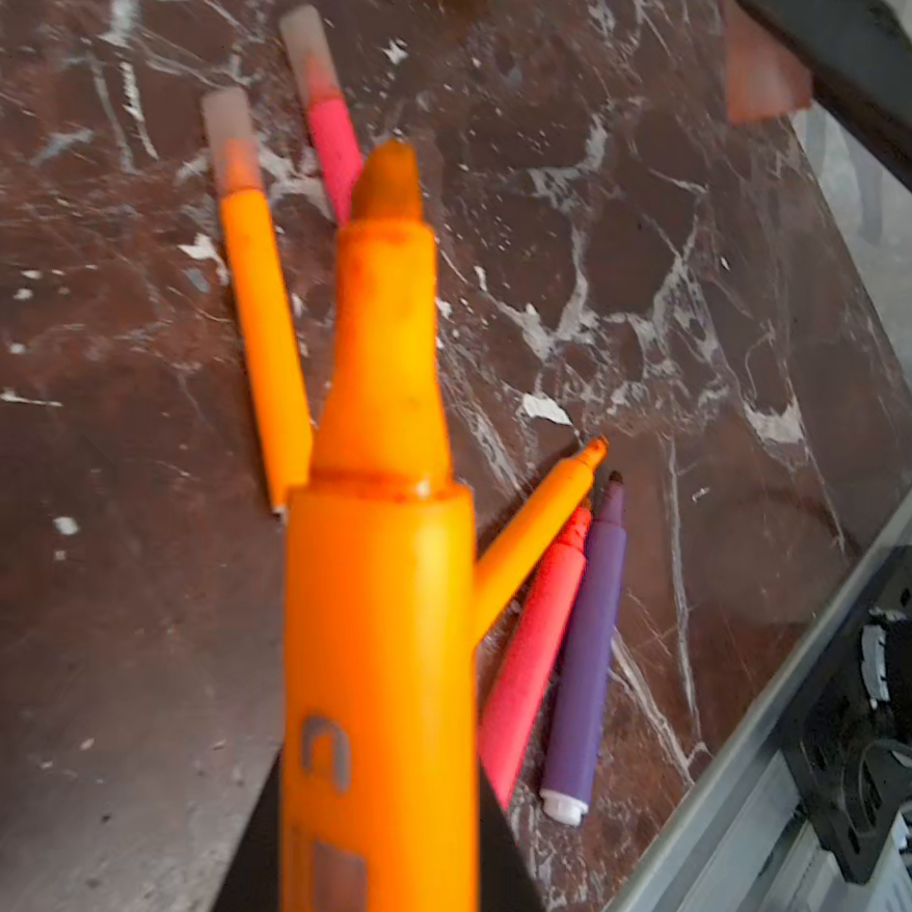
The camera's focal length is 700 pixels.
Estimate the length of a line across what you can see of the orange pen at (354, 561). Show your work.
Physical size ≈ 1.4 cm
Opposite edges: (287, 561), (472, 561)
Apparent size = 472 − 287 = 185 px
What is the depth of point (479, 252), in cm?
30.0
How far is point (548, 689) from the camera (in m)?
0.252
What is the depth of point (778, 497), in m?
0.381
